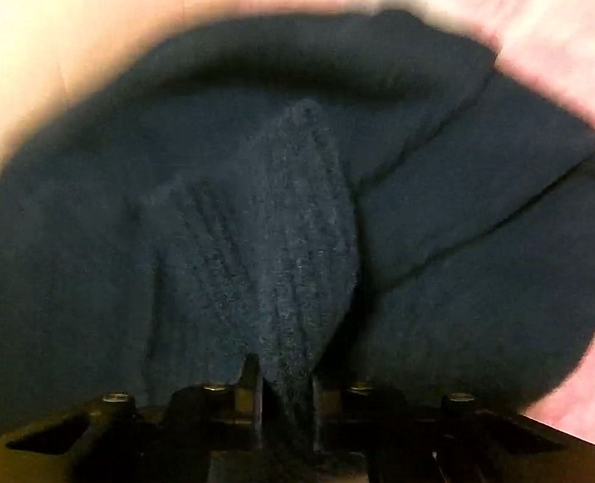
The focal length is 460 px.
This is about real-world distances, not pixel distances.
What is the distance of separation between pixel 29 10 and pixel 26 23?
0.058ft

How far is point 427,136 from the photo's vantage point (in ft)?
0.593

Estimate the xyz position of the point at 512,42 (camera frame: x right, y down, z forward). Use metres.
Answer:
(0.139, -0.129, 0.251)

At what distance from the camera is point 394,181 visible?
0.577 ft

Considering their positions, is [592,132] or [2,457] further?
[592,132]

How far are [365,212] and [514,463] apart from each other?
0.121m

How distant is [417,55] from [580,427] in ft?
0.588

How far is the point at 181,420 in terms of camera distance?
0.268ft

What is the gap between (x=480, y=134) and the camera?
176mm

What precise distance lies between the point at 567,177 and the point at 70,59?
19.72 inches

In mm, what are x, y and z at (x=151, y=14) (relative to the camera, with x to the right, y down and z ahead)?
(-175, -278, 486)

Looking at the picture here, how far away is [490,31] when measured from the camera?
0.865ft

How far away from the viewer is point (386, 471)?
64mm

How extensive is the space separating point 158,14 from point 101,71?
101 mm

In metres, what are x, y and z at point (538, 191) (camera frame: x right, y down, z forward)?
(0.093, -0.020, 0.157)

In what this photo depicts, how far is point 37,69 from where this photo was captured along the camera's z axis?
1.410 ft

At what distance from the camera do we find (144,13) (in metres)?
0.481

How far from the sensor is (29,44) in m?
0.420
